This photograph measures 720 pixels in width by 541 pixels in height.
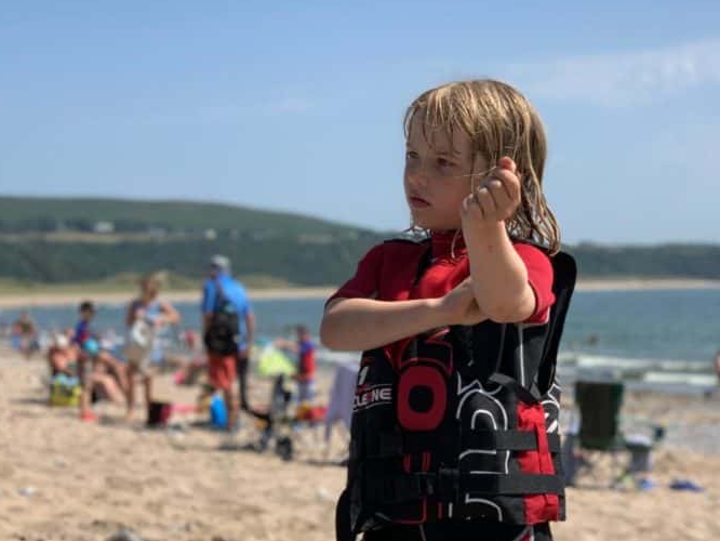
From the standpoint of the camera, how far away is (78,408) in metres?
13.9

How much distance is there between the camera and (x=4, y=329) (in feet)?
171

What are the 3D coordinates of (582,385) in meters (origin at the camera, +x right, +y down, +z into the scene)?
(1.90, 0.98, 9.53)

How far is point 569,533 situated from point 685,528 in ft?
3.39

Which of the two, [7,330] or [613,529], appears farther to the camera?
[7,330]

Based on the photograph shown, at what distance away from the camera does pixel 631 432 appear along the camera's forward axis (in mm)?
12773

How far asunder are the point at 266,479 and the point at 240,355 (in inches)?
122

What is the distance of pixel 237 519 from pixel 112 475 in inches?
71.7

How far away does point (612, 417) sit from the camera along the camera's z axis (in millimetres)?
9637

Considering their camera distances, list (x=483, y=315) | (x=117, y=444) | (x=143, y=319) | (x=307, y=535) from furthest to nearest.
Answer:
(x=143, y=319)
(x=117, y=444)
(x=307, y=535)
(x=483, y=315)

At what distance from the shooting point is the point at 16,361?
28.5 meters

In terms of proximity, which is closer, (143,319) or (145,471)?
(145,471)

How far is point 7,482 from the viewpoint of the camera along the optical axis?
285 inches

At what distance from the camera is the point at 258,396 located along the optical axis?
2052cm

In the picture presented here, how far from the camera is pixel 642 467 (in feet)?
33.0

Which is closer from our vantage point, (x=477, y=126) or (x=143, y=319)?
(x=477, y=126)

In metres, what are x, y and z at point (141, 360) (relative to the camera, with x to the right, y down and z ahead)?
(-2.50, 1.03, 13.01)

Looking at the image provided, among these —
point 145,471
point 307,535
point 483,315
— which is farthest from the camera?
point 145,471

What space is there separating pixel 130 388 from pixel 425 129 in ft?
37.7

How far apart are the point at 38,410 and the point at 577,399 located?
268 inches

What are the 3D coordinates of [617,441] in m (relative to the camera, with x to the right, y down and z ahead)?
(2.22, 1.48, 9.62)

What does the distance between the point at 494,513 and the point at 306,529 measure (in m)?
4.60

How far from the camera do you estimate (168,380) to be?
23.1 meters
